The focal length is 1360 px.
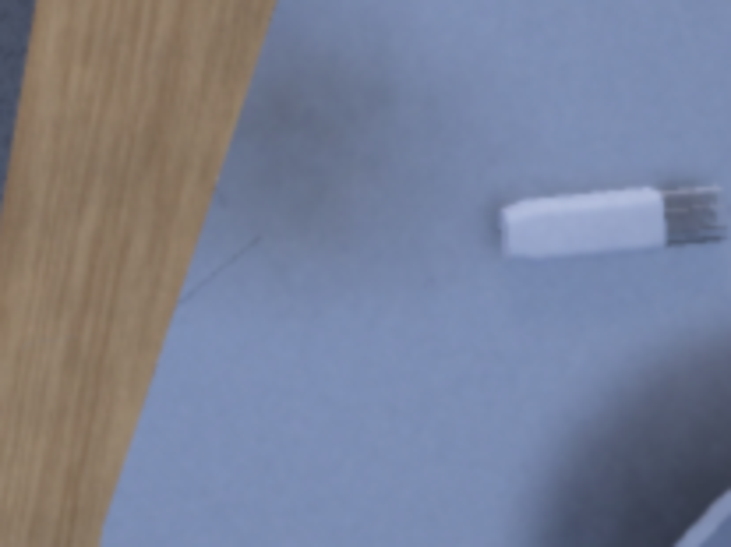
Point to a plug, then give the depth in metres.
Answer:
(612,224), 0.306 metres

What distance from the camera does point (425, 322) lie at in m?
0.32

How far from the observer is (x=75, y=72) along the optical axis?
0.30 m

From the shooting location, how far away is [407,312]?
31.8 centimetres

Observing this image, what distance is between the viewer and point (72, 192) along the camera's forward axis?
0.31 meters
